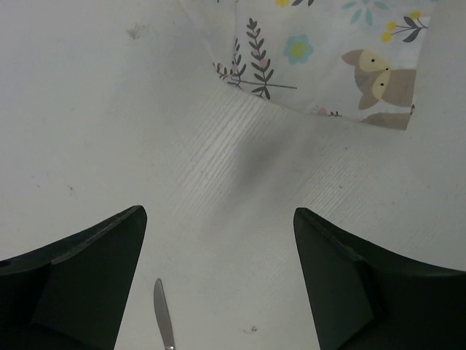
| lateral move to align with the floral cloth placemat near [324, 57] (mm) | 94 to the right |
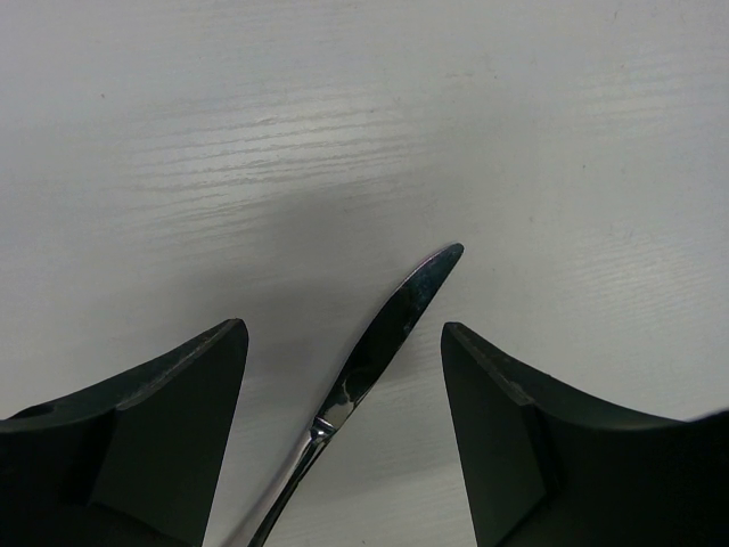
| lateral move to align with the shiny utensil near [388, 331] (mm) | 17 to the right |
